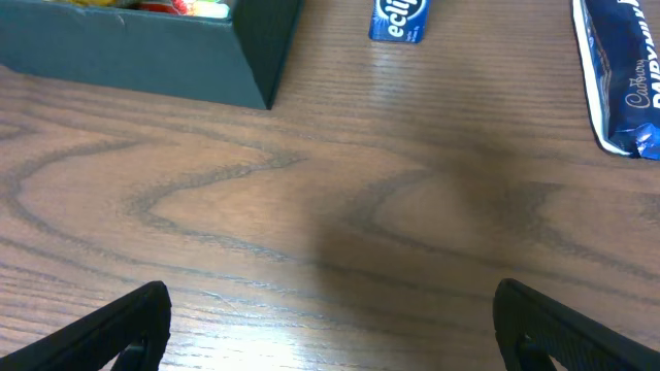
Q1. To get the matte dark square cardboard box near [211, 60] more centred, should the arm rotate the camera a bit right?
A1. no

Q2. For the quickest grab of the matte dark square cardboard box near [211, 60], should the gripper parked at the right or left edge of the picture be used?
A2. left

